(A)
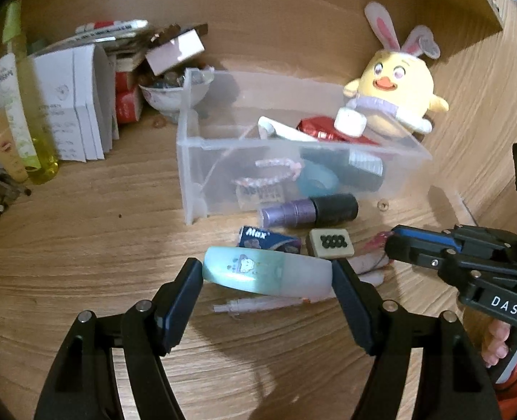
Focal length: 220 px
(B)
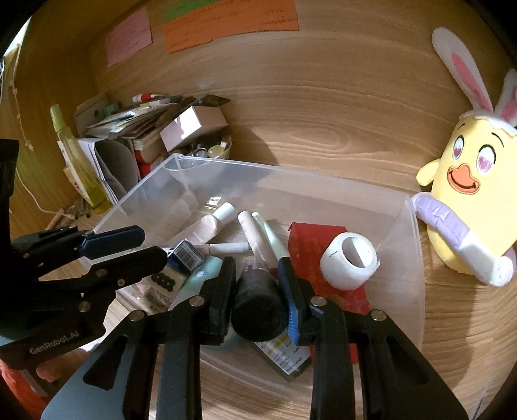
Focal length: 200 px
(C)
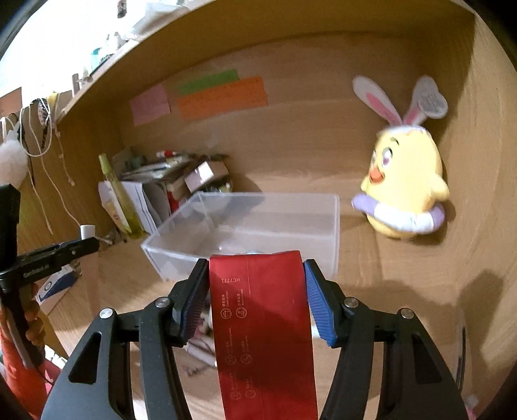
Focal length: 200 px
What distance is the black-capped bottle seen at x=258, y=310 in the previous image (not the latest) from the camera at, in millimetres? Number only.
83
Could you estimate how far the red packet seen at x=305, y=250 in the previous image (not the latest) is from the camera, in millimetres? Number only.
158
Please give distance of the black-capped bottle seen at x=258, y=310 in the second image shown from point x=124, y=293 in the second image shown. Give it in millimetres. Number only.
171
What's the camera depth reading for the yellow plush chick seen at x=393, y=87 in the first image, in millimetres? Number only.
281
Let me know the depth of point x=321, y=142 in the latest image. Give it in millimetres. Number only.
359
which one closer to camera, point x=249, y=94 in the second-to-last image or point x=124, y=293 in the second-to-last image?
point x=124, y=293 in the second-to-last image
